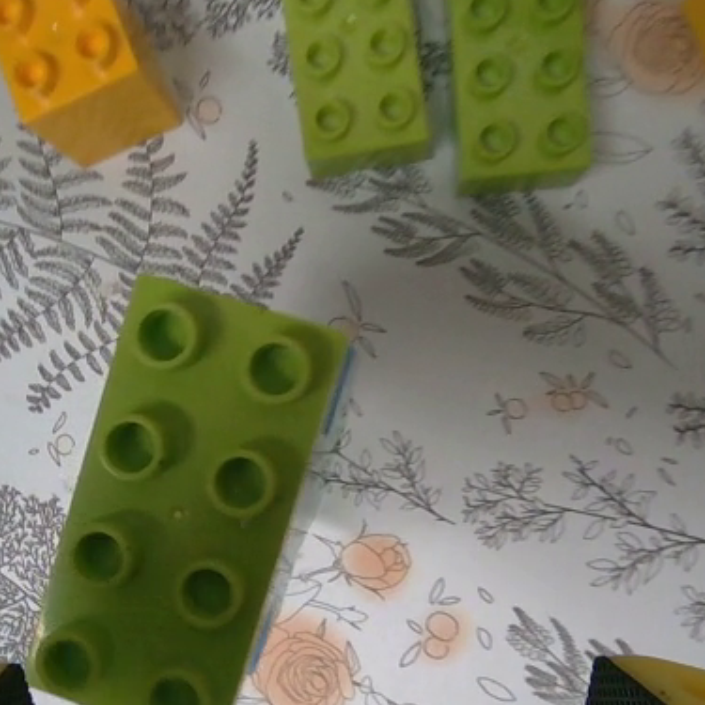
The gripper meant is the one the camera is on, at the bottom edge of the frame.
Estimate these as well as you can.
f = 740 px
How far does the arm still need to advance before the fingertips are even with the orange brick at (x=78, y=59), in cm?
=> About 11.9 centimetres.
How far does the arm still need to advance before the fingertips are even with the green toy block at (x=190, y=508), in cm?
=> About 1.8 centimetres.
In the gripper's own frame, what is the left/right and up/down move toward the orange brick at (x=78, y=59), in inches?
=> Left by 2.1 inches / up by 2.9 inches.
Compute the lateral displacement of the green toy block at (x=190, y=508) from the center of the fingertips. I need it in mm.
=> Left by 17 millimetres.
